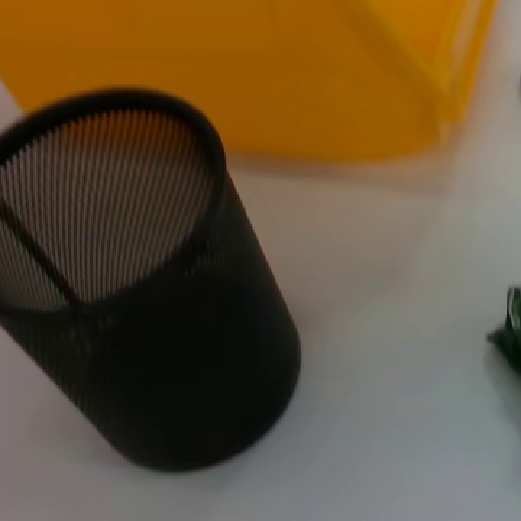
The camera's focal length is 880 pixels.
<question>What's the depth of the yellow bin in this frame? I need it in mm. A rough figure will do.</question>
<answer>Close to 310 millimeters.</answer>
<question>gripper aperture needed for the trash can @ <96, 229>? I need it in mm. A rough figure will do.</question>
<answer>roughly 78 millimeters</answer>
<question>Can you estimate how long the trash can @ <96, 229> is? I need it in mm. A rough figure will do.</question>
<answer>129 millimeters end to end.</answer>
